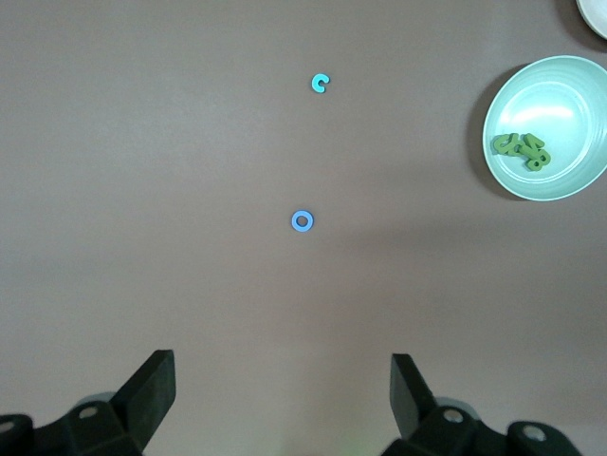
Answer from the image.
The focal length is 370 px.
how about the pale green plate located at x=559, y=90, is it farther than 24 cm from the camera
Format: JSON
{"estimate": true}
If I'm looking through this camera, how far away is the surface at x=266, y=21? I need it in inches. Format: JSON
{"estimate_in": 20.0}
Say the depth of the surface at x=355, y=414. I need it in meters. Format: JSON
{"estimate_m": 0.654}
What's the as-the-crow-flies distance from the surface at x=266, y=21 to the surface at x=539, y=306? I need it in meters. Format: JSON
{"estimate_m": 0.614}
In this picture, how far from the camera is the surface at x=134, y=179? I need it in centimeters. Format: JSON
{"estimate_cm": 56.0}
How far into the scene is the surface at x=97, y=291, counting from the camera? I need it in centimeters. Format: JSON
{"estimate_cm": 60.2}
